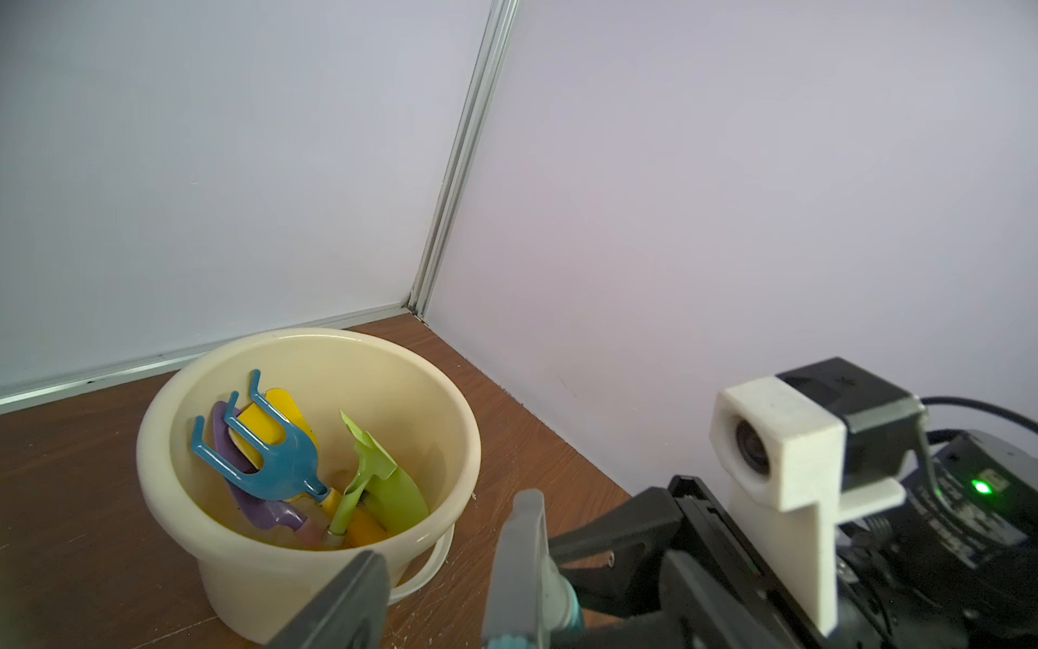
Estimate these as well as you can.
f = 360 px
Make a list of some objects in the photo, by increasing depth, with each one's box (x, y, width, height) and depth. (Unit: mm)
cream plastic bucket: [137, 329, 344, 314], 258 mm
purple toy shovel: [212, 401, 113, 146], 286 mm
yellow plastic toy: [230, 388, 112, 130], 299 mm
blue toy rake: [191, 369, 140, 134], 300 mm
green toy shovel: [329, 410, 100, 126], 306 mm
yellow plastic toy: [345, 506, 44, 41], 316 mm

